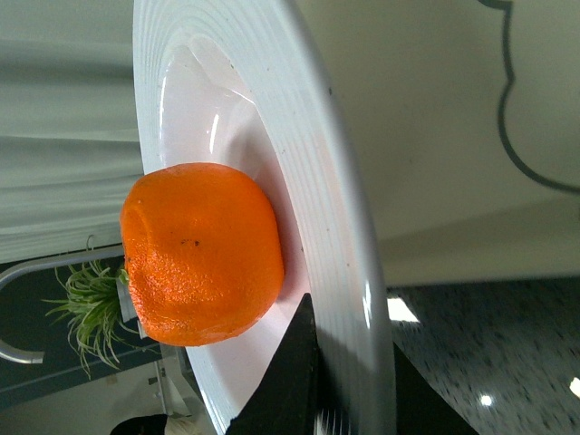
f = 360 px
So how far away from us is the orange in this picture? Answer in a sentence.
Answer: It's 4.9 inches away.
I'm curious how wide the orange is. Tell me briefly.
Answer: About 2.3 inches.
